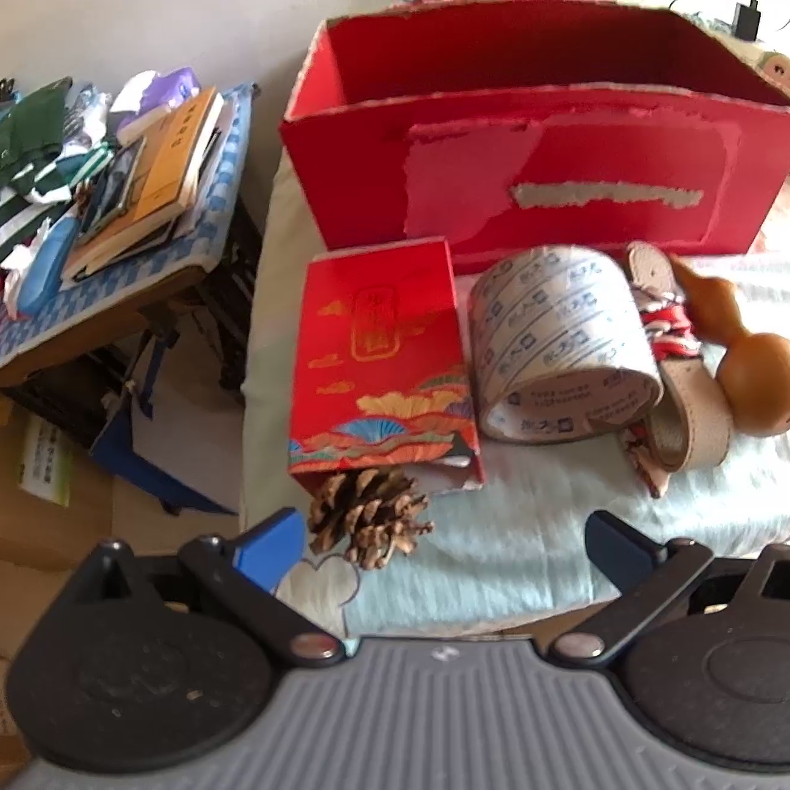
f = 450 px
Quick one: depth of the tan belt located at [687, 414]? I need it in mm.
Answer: Looking through the camera, the tan belt located at [687, 414] is about 168 mm away.
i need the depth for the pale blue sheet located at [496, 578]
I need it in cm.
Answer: The distance from the camera to the pale blue sheet located at [496, 578] is 19.7 cm.
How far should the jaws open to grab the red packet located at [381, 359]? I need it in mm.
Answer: The breadth of the red packet located at [381, 359] is about 73 mm.
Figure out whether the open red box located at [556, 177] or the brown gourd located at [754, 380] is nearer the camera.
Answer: Looking at the brown gourd located at [754, 380] and the open red box located at [556, 177], the camera sits closer to the brown gourd.
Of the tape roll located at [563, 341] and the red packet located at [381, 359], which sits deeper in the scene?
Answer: Comparing the tape roll located at [563, 341] with the red packet located at [381, 359], the object at greater depth is the red packet.
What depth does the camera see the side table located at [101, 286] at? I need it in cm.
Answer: The range from the camera to the side table located at [101, 286] is 34.4 cm.
